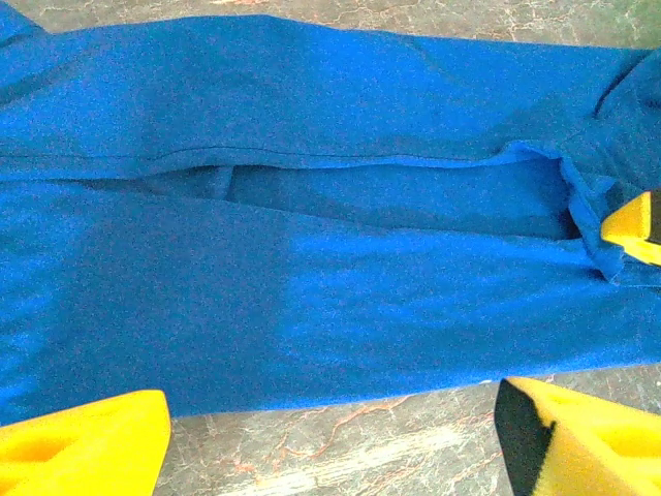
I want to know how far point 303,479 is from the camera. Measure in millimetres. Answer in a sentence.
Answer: Looking through the camera, point 303,479 is about 233mm away.
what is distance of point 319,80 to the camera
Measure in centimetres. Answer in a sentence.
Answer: The camera is separated from point 319,80 by 26.8cm.
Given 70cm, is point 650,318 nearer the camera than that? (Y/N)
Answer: Y
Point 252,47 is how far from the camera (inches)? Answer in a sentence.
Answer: Looking through the camera, point 252,47 is about 10.0in away.
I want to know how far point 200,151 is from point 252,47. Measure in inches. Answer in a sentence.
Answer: The real-world distance between point 200,151 and point 252,47 is approximately 3.2in.
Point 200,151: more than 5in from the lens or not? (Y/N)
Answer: Y
